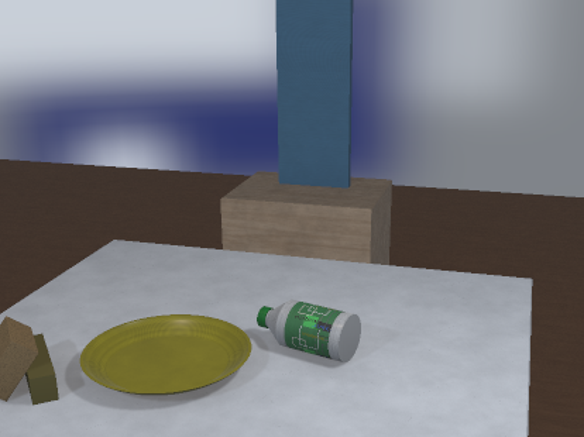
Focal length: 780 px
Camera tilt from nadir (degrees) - 72°
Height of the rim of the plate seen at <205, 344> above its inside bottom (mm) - 19 millimeters
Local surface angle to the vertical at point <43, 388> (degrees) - 0°
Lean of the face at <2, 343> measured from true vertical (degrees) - 38°
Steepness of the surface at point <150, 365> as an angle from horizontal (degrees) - 0°
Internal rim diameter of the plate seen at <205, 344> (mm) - 215 millimeters
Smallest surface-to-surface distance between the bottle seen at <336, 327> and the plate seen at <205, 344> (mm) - 25 millimeters
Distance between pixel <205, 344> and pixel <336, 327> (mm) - 196 millimeters
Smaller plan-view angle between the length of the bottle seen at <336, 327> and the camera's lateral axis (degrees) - 31°
